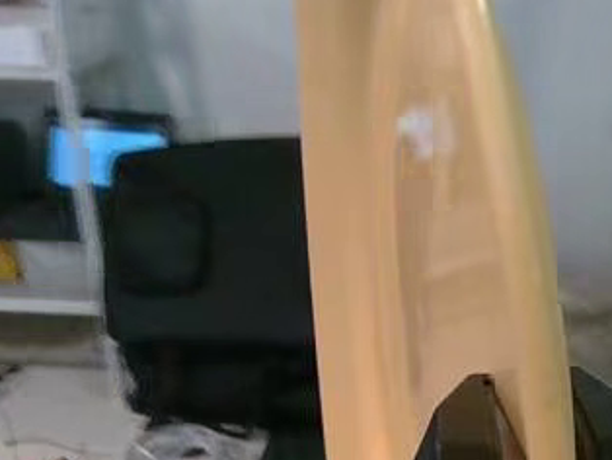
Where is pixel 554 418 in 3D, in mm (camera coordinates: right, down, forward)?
(23, 18, 70)

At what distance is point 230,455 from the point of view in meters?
1.348

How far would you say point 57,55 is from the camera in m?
1.344

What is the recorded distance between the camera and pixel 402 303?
0.168 metres

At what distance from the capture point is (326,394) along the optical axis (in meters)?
0.229

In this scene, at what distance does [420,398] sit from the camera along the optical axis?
16.3 cm

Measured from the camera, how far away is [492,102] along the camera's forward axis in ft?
0.225

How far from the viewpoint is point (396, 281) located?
17.0 cm

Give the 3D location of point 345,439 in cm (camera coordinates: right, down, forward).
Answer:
(1.1, 6.0, 22.3)

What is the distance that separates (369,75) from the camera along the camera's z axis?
16.5 centimetres

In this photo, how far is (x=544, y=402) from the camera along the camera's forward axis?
7.1 cm
